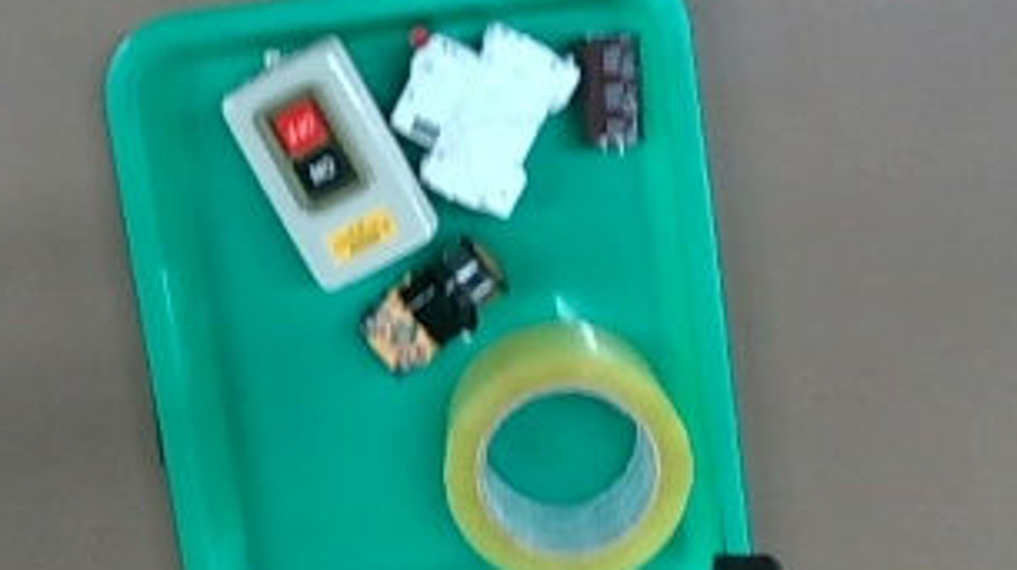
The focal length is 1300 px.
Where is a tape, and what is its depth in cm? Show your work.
Location: (595, 541)
Endpoints: (455, 512), (673, 403)
Apparent size = √((673 - 455)² + (512 - 403)²) = 244 px
Actual size ≈ 10.8 cm
Distance = focal length · actual size / apparent size = 1300 · 10.8 / 244 = 57.5 cm
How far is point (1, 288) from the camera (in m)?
0.619
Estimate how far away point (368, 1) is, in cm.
58.7
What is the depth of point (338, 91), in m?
0.555
